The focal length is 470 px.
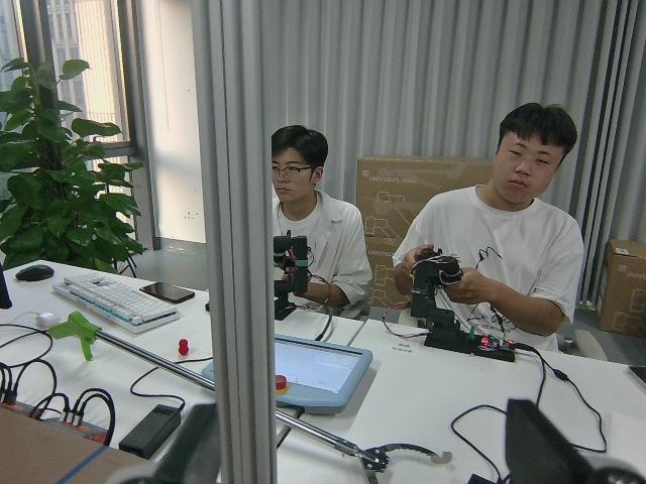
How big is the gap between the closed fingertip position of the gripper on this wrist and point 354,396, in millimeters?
811

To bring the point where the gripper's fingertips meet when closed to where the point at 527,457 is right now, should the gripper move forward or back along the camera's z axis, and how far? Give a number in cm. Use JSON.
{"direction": "back", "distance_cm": 3.1}

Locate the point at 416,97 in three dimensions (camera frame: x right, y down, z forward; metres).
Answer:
(0.618, -0.982, 3.182)

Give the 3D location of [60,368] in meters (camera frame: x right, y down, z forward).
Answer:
(-0.583, 0.279, 1.030)

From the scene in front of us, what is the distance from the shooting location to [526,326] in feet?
3.900

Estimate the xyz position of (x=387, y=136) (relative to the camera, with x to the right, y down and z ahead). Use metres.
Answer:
(0.439, -0.748, 3.327)

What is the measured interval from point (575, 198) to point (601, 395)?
2.484 metres

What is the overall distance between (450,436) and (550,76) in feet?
9.090

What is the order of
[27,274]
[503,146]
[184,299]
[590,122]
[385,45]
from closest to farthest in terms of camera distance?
1. [503,146]
2. [184,299]
3. [27,274]
4. [590,122]
5. [385,45]

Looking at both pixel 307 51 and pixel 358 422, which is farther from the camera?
pixel 307 51

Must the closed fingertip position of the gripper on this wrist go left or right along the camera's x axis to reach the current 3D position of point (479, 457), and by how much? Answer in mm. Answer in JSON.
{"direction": "right", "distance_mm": 238}

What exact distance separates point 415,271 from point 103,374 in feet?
2.320

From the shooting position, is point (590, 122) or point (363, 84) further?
point (363, 84)

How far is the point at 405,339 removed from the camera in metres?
1.160

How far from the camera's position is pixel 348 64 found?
129.34 inches

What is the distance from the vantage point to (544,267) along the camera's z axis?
126.8 centimetres

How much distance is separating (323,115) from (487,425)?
290.4cm

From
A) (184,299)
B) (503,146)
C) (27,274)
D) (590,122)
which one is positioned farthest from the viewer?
(590,122)

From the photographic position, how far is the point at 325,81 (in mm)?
3365

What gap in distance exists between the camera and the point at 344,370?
976 mm

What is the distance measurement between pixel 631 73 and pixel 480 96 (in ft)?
2.800

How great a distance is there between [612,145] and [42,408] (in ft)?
10.442

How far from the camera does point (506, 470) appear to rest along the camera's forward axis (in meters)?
0.726

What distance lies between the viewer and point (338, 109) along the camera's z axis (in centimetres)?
339.2

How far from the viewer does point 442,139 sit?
320.1 cm

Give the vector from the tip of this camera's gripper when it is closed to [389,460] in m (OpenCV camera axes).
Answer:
(0.086, 0.277, 0.558)

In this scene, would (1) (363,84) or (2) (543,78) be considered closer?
(2) (543,78)
